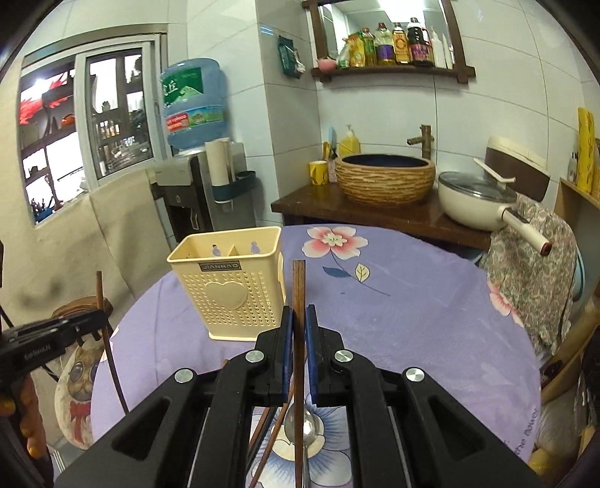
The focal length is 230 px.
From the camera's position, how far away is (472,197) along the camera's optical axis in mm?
479

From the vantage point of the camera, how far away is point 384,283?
40.3 cm

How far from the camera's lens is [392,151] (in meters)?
0.951

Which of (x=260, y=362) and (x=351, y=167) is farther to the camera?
(x=351, y=167)

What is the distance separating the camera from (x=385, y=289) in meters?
0.390

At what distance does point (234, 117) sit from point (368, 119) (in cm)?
61.7

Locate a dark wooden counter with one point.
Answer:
(375,216)

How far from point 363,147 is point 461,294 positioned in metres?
0.905

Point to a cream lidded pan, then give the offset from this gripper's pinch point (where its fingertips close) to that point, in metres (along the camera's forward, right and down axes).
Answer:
[478, 201], offset (0.338, 0.477, -0.174)

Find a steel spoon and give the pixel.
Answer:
(306, 424)

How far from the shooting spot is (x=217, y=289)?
27.3 cm

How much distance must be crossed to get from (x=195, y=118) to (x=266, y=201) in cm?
47.4

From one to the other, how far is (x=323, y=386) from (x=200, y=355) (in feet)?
1.016

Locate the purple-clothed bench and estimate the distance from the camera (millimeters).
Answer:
[431,319], 308 millimeters

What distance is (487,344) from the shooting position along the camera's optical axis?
234 millimetres

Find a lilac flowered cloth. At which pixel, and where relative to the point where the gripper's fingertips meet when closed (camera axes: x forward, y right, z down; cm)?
(413, 308), offset (20.8, 18.4, 5.4)

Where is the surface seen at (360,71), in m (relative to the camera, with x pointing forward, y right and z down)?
(0.769, 0.273, -0.814)

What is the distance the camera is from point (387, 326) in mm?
319

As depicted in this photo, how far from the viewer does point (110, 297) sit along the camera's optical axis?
0.777m

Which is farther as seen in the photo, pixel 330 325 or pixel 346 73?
pixel 346 73

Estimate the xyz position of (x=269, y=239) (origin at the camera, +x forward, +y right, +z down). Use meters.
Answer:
(0.307, -0.041, -0.018)

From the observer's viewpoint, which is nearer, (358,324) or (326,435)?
(326,435)

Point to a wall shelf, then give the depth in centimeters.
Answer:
[389, 70], 70.0 centimeters
